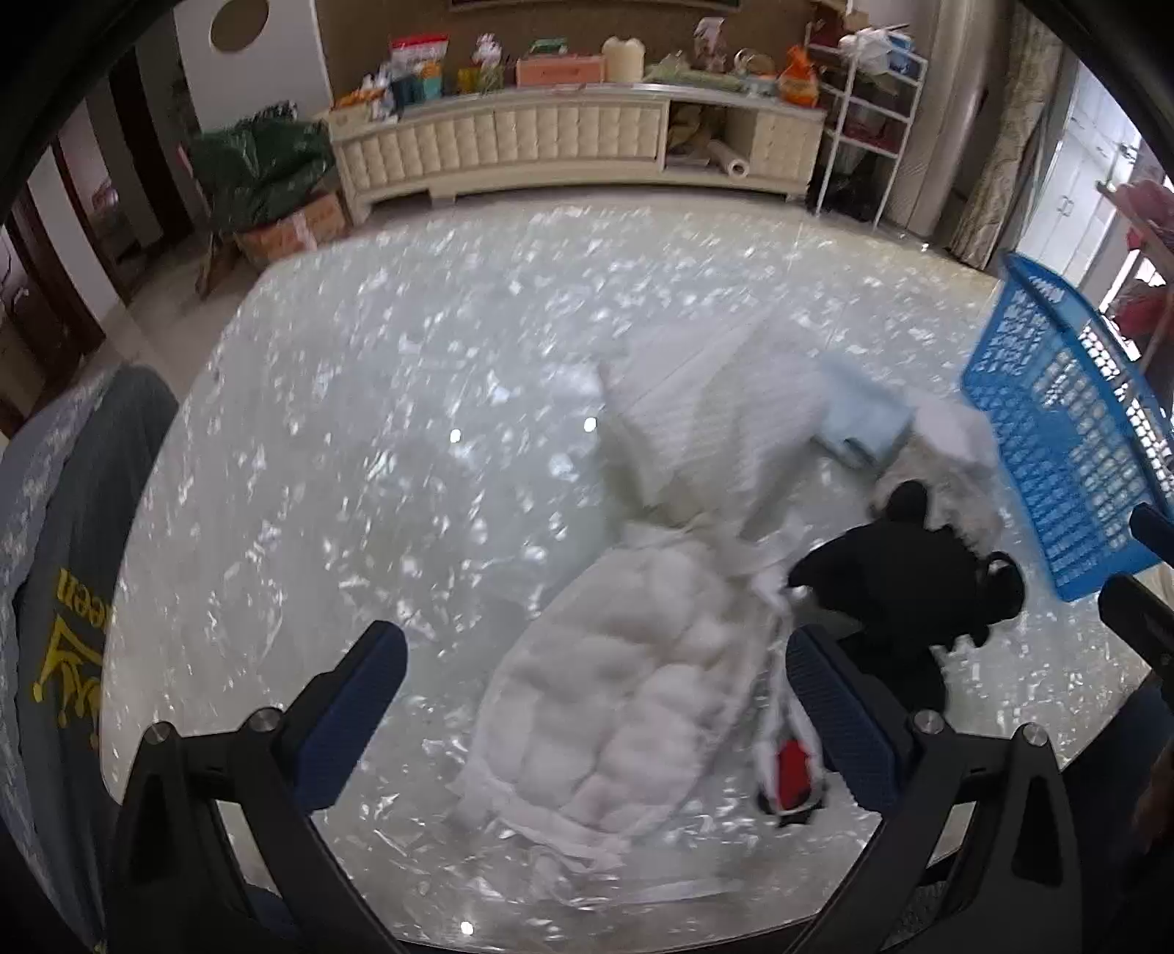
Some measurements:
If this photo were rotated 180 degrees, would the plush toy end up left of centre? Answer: yes
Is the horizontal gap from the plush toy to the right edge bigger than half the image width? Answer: no
